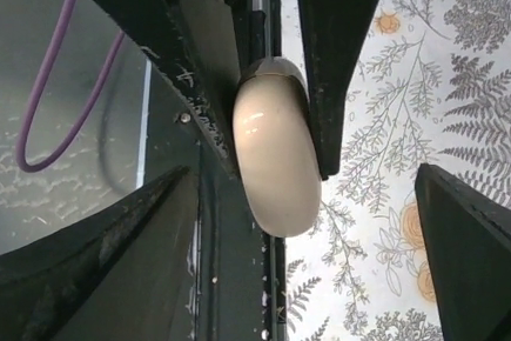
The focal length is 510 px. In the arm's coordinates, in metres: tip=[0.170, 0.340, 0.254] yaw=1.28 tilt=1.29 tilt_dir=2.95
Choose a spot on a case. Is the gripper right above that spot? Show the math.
Case: pixel (275, 161)
Spot straight below the gripper: (305, 176)
Error right in the picture ~ -0.005 m
Error up in the picture ~ 0.002 m
Picture right, in the arm's axes = (cos(yaw), sin(yaw)) = (cos(1.28), sin(1.28)) = (0.287, 0.958)
Picture up, in the arm's axes = (-sin(yaw), cos(yaw)) = (-0.958, 0.287)
Move = error right * picture right + error up * picture up = -0.005 * (0.287, 0.958) + 0.002 * (-0.958, 0.287) = (-0.003, -0.004) m
Target = tip + move = (0.170, 0.340) + (-0.003, -0.004) = (0.167, 0.336) m
Distance to move = sqrt((-0.003)**2 + (-0.004)**2) = 0.005 m
Lined up (within 0.02 m)? 0.005 < 0.02, so yes
